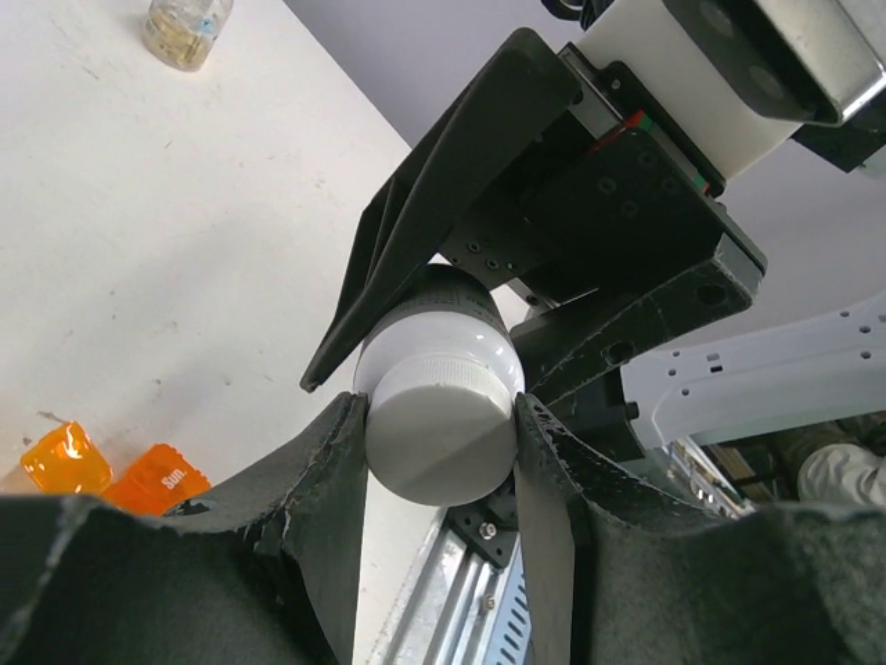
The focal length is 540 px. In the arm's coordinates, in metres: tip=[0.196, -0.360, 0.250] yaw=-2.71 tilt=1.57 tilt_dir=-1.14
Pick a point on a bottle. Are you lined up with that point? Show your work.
Bottle: at (438, 373)
Going straight down, the gripper lands at: (444, 403)
Gap right in the picture ≈ -0.015 m
Gap up in the picture ≈ -0.005 m (measured in the arm's xy plane; from this camera angle, the point appears above the landing spot)
Picture right, in the arm's axes = (cos(yaw), sin(yaw)) = (cos(-2.71), sin(-2.71)) = (-0.908, -0.418)
Picture up, in the arm's axes = (-sin(yaw), cos(yaw)) = (0.418, -0.908)
Move = gap right * picture right + gap up * picture up = -0.015 * (-0.908, -0.418) + (-0.005) * (0.418, -0.908) = (0.012, 0.011) m
New position = tip + move = (0.196, -0.360) + (0.012, 0.011) = (0.208, -0.349) m
Distance to move = sqrt(0.012^2 + 0.011^2) = 0.016 m
Lined up (within 0.02 m)? 0.016 < 0.02, so yes
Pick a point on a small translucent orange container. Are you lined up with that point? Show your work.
Small translucent orange container: at (65, 464)
Going straight down, the gripper lands at: (444, 403)
Gap right in the picture ≈ -0.065 m
Gap up in the picture ≈ 0.030 m (measured in the arm's xy plane; from this camera angle, the point appears below the landing spot)
Picture right, in the arm's axes = (cos(yaw), sin(yaw)) = (cos(-2.71), sin(-2.71)) = (-0.908, -0.418)
Picture up, in the arm's axes = (-sin(yaw), cos(yaw)) = (0.418, -0.908)
Move = gap right * picture right + gap up * picture up = -0.065 * (-0.908, -0.418) + 0.030 * (0.418, -0.908) = (0.072, 0.000) m
New position = tip + move = (0.196, -0.360) + (0.072, 0.000) = (0.268, -0.360) m
Distance to move = sqrt(0.072^2 + 0.000^2) = 0.072 m
Lined up (within 0.02 m)? 0.072 >= 0.02, so no
